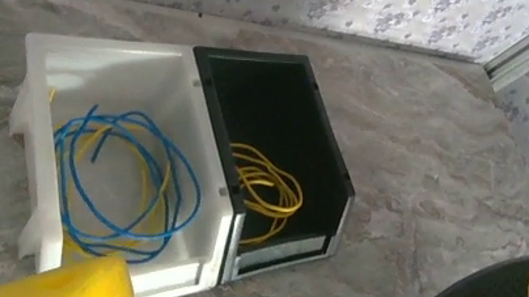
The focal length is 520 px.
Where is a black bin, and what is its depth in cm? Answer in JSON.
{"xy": [262, 96], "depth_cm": 51.0}
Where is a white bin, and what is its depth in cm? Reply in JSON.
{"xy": [119, 76], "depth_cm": 40.1}
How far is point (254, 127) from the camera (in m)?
0.507
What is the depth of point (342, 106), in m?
0.610
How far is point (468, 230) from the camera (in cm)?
63.4
